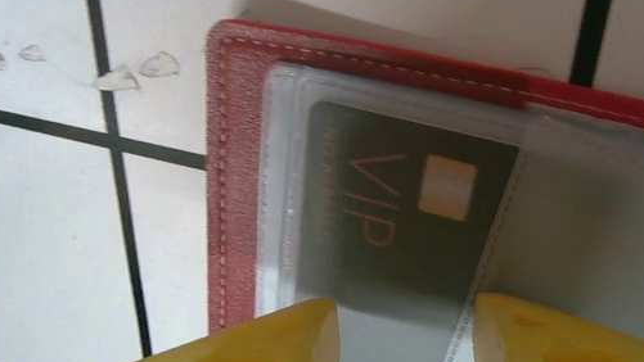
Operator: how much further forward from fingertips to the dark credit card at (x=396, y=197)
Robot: 1.0 centimeters.
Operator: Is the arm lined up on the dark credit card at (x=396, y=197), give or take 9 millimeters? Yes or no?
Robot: No.
